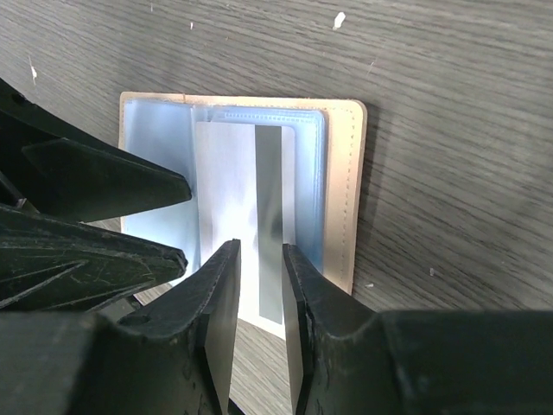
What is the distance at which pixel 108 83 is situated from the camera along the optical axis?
0.230m

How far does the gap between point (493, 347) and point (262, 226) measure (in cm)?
12.7

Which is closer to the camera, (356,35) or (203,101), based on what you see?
(356,35)

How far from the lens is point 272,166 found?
14.8cm

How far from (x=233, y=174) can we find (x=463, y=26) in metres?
0.098

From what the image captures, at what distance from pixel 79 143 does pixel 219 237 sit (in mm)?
73

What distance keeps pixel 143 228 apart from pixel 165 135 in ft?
0.185

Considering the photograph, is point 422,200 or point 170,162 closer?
point 422,200

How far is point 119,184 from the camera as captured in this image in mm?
172

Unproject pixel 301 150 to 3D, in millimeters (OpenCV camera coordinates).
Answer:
(9, -21, 140)

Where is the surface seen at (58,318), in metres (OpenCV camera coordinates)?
(-0.020, 0.010, 0.034)

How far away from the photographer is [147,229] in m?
0.209

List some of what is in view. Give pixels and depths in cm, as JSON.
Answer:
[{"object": "pale credit card", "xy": [234, 173], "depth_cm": 16.2}]

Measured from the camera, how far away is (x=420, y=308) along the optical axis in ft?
0.426

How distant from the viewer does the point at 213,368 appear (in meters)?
0.086

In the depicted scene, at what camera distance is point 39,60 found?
0.286 meters

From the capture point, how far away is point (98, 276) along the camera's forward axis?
0.465ft

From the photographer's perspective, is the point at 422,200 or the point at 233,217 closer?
the point at 422,200
